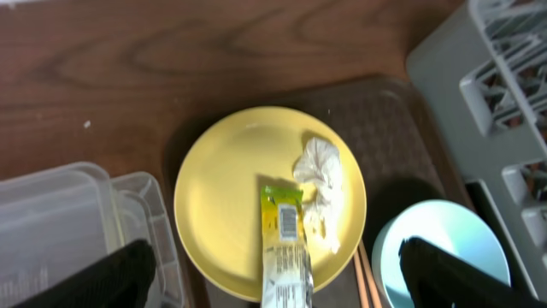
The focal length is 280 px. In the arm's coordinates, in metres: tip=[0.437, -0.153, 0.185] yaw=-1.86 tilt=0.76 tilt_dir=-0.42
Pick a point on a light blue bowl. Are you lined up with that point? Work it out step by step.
Light blue bowl: pixel (438, 221)
Where the gripper would land if it went straight down: (251, 243)
Offset right in the picture ≈ 0.181 m
Offset up in the picture ≈ 0.022 m
Picture right, in the arm's axes = (cos(yaw), sin(yaw)) = (cos(-1.86), sin(-1.86)) = (-0.285, -0.958)
Picture up, in the arm's axes = (-sin(yaw), cos(yaw)) = (0.958, -0.285)
Move = offset right · picture right + offset up · picture up = 0.181 · (-0.285, -0.958) + 0.022 · (0.958, -0.285) = (-0.031, -0.180) m
New position = tip + move = (0.437, -0.153) + (-0.031, -0.180) = (0.406, -0.333) m
Length of the move = √((-0.031)² + (-0.180)²) = 0.183 m
Lined up (within 0.02 m)? 0.183 ≥ 0.02, so no
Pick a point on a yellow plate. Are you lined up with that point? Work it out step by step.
Yellow plate: pixel (242, 156)
Where the gripper would land if it went straight down: (251, 243)
Offset right in the picture ≈ -0.012 m
Offset up in the picture ≈ 0.086 m
Picture right, in the arm's axes = (cos(yaw), sin(yaw)) = (cos(-1.86), sin(-1.86)) = (-0.285, -0.958)
Picture up, in the arm's axes = (-sin(yaw), cos(yaw)) = (0.958, -0.285)
Move = offset right · picture right + offset up · picture up = -0.012 · (-0.285, -0.958) + 0.086 · (0.958, -0.285) = (0.086, -0.013) m
New position = tip + move = (0.437, -0.153) + (0.086, -0.013) = (0.523, -0.166) m
Length of the move = √(0.086² + (-0.013)²) = 0.087 m
Lined up (within 0.02 m)? 0.087 ≥ 0.02, so no
